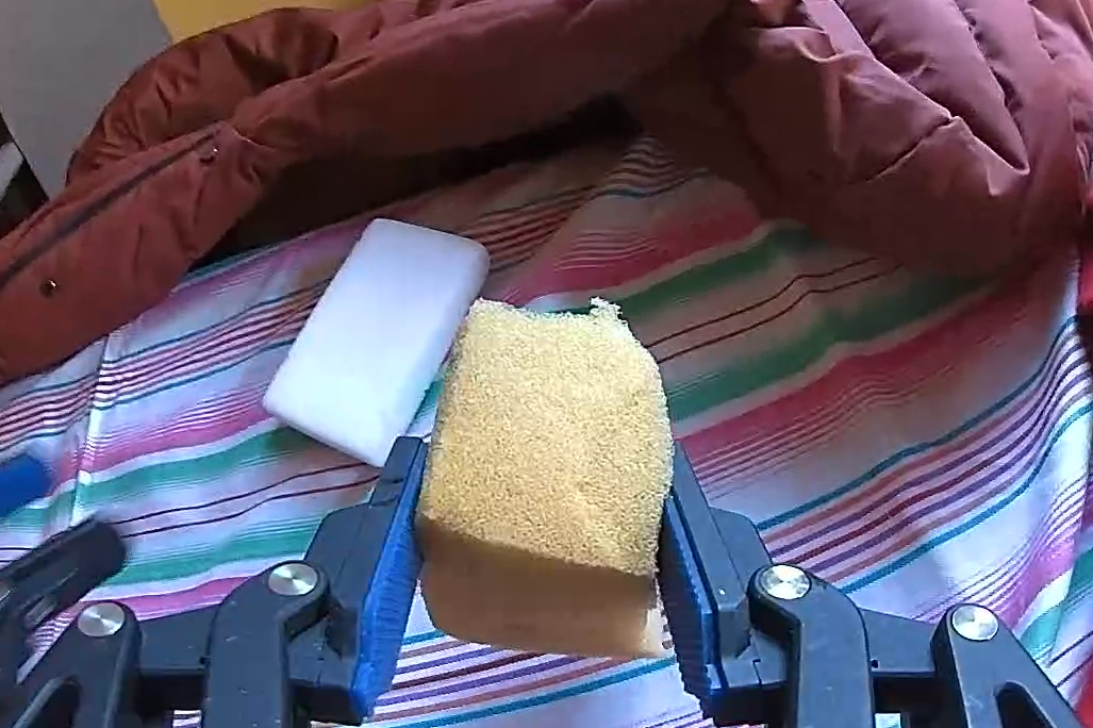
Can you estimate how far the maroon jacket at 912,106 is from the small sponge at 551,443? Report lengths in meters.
0.146
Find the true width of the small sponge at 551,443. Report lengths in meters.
0.039
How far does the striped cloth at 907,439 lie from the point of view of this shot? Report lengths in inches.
7.2
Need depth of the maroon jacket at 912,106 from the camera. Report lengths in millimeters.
164
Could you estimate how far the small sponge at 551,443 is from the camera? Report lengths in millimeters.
103
